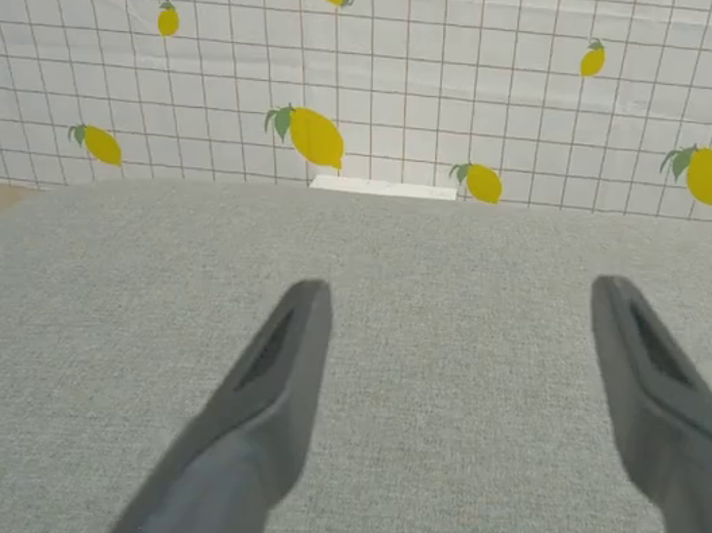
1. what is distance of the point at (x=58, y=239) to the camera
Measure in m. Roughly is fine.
0.44 m
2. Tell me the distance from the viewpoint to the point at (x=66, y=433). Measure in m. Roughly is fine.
0.29 m
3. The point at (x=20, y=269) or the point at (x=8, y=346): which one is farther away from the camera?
the point at (x=20, y=269)
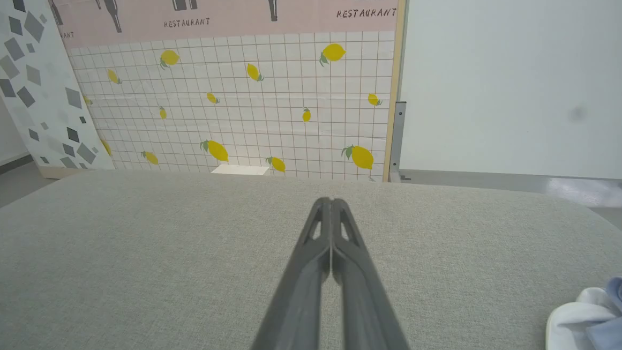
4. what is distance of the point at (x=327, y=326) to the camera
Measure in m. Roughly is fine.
0.23 m
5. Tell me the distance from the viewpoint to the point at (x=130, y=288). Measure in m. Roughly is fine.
0.29 m
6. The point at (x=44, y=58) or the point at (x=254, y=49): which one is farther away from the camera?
the point at (x=44, y=58)
